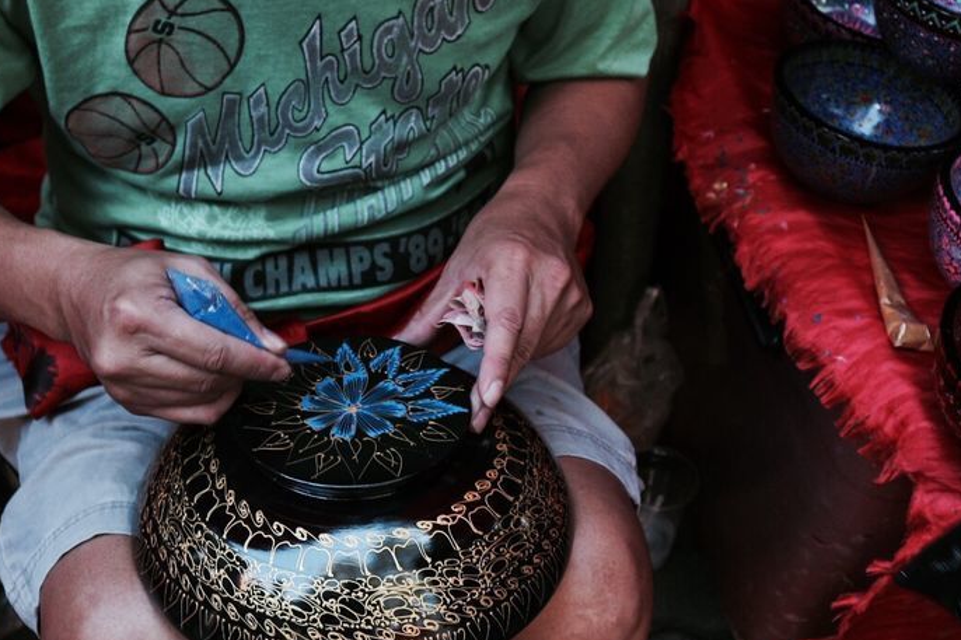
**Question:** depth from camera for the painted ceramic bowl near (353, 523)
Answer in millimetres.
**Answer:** Approximately 775 mm.

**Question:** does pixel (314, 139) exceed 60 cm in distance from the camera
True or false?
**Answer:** True.

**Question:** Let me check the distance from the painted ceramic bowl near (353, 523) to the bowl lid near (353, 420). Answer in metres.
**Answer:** Approximately 0.058 m.

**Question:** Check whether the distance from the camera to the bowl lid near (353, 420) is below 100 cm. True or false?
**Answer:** True.

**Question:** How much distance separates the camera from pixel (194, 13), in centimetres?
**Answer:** About 80.8 cm.

